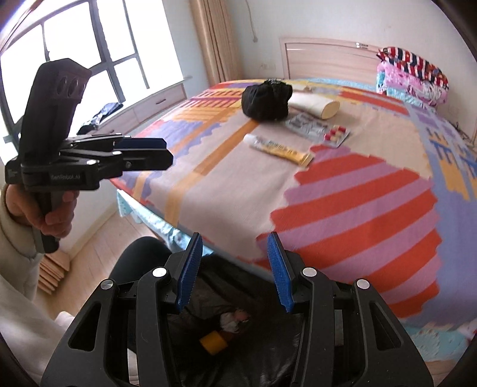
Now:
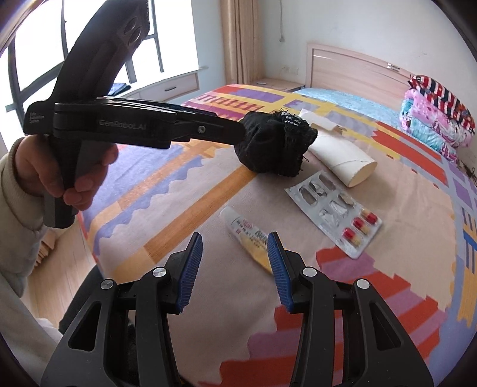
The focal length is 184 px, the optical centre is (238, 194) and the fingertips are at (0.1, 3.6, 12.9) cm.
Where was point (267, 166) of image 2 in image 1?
[267, 110]
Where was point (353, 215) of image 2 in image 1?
[328, 129]
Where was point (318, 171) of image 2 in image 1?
[299, 113]
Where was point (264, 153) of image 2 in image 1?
[262, 102]
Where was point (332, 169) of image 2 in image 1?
[308, 111]
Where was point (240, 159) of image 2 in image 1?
[247, 114]
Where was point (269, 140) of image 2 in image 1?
[265, 94]
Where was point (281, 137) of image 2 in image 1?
[271, 92]
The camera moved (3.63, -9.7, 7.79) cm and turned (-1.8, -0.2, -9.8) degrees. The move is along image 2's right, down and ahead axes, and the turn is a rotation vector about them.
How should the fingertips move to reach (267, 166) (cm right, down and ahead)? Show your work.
Same point in image 1: (267, 110)
Lens distortion: too large to triangulate
Depth ≈ 17.1 cm
Right of the camera = (x − centre x) × depth / focal length = (267 − 238) × 17.1 / 184 = 2.7 cm
Down from the camera = (y − centre y) × depth / focal length = (166 − 194) × 17.1 / 184 = -2.6 cm
Offset = (right, down, depth) − fingertips = (2.7, -2.6, 17.1) − (0.1, 3.6, 12.9) = (2.6, -6.2, 4.2) cm
Is that point where the fingertips would close? no
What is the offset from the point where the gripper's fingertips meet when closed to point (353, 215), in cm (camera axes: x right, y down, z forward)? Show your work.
Same point in image 1: (328, 129)
Lens distortion: too large to triangulate
Depth ≈ 15.2 cm
Right of the camera ≈ 11.2 cm
Down from the camera ≈ 2.0 cm
Offset = (right, down, depth) − fingertips = (11.2, 2.0, 15.2) − (0.1, 3.6, 12.9) = (11.1, -1.6, 2.3) cm
Is that point where the fingertips would close? no
